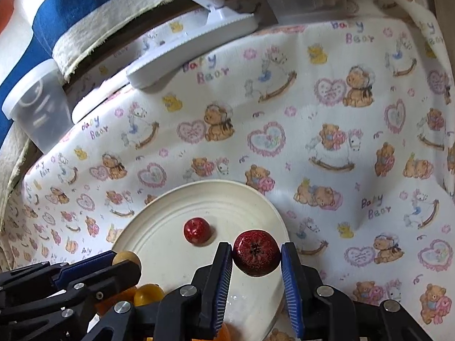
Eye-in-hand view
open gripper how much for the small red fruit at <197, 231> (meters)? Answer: 0.026m
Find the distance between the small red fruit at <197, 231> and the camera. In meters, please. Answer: 0.193m
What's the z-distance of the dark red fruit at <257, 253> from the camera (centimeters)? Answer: 11.6cm
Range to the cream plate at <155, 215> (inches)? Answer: 9.1in
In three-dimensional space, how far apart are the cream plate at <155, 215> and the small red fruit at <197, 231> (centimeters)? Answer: 7.2cm
